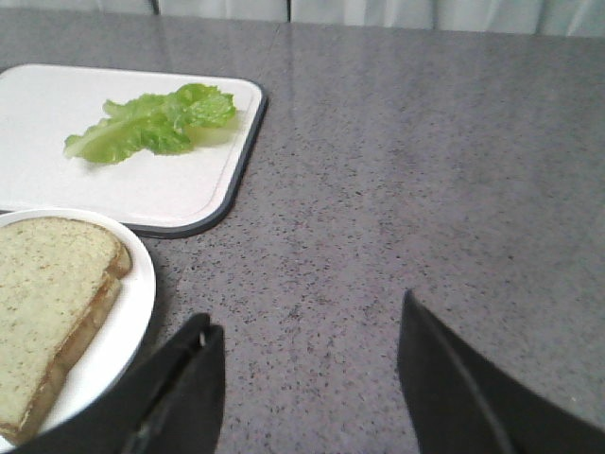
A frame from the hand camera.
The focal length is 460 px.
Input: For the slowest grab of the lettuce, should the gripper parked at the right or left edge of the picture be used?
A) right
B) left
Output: A)
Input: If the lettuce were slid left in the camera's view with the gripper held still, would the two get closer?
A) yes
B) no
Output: B)
